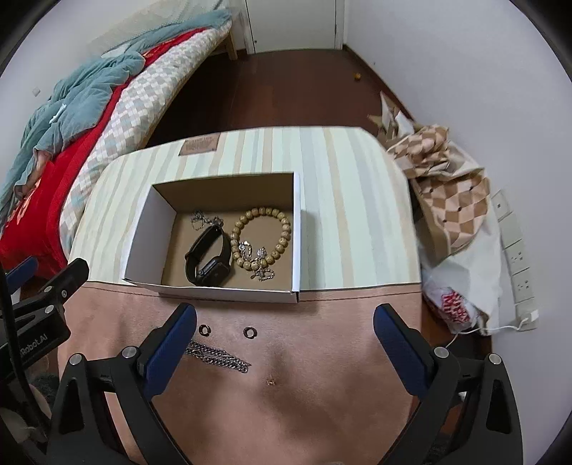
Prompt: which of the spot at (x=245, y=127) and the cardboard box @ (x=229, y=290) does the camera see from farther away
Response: The spot at (x=245, y=127), it's more distant.

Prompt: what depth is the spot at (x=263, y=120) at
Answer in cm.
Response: About 104.1 centimetres.

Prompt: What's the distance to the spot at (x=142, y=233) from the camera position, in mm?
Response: Somewhere near 213 millimetres.

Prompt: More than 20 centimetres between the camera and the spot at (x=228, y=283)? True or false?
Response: true

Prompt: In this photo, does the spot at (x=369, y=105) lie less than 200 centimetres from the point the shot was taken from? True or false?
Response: true

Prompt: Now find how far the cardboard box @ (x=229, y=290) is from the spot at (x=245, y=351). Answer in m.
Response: About 0.090 metres apart.

